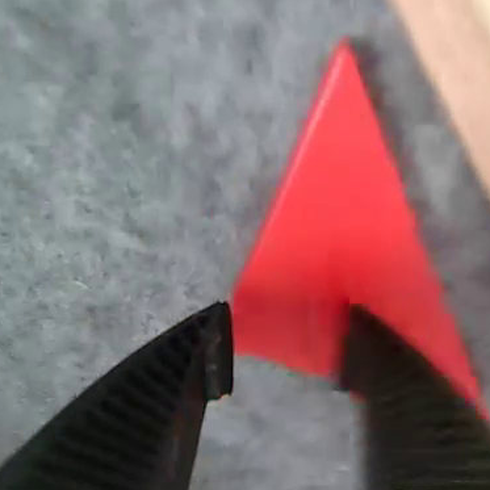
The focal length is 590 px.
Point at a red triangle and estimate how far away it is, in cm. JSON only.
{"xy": [339, 243], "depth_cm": 12.1}
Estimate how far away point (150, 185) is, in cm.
12.3
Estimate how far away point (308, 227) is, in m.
0.121
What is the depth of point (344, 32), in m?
0.108
